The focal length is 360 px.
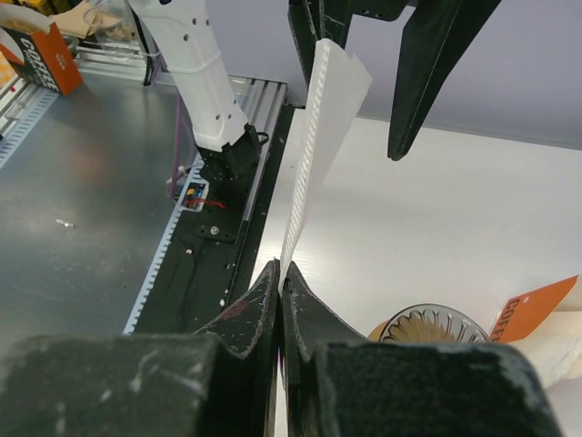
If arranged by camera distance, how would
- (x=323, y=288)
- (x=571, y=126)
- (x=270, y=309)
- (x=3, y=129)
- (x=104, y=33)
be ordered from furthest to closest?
1. (x=104, y=33)
2. (x=571, y=126)
3. (x=3, y=129)
4. (x=323, y=288)
5. (x=270, y=309)

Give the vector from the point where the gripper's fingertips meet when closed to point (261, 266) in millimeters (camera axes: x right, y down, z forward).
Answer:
(-43, 50, 414)

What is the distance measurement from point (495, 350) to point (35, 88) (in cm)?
97.5

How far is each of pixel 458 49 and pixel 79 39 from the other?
97.1 cm

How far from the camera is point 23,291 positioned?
52.7cm

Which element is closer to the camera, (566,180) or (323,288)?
(323,288)

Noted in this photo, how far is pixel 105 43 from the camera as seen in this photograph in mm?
832

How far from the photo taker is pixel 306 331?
79 mm

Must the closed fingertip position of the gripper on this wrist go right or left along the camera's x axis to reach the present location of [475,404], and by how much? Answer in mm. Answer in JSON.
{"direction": "right", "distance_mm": 20}

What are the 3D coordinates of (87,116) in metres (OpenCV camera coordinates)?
(-0.418, -0.216, 0.725)

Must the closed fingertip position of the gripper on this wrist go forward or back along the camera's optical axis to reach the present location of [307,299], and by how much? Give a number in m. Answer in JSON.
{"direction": "back", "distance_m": 0.047}

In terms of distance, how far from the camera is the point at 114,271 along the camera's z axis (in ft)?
1.797

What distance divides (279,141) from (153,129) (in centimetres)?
25.4

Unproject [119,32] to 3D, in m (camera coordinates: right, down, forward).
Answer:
(-0.404, -0.445, 0.830)

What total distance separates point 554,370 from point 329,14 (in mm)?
467

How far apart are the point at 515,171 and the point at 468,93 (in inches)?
7.38

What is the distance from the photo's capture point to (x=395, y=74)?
72.4cm

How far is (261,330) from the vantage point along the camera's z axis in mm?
79

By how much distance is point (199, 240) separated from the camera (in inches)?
22.79

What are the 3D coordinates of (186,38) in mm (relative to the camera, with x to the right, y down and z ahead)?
(-112, -197, 380)

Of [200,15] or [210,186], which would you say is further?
[210,186]

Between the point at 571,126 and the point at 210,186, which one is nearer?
the point at 210,186

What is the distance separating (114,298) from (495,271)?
0.591 m

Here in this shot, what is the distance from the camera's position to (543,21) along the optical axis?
1.943 feet

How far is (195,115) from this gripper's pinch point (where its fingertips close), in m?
0.369

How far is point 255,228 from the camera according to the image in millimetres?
606

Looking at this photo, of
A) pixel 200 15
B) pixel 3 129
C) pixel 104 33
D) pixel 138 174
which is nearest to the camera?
pixel 200 15
